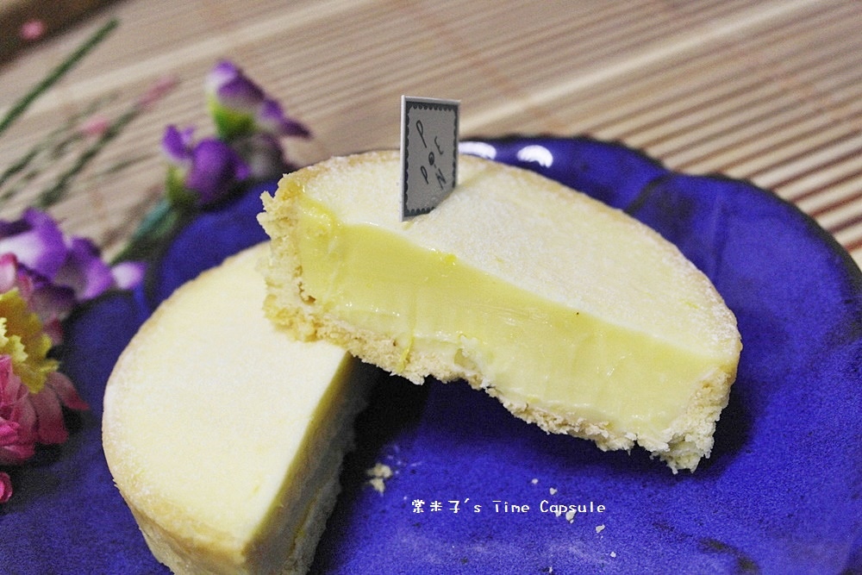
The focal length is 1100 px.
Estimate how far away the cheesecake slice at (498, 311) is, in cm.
19.1
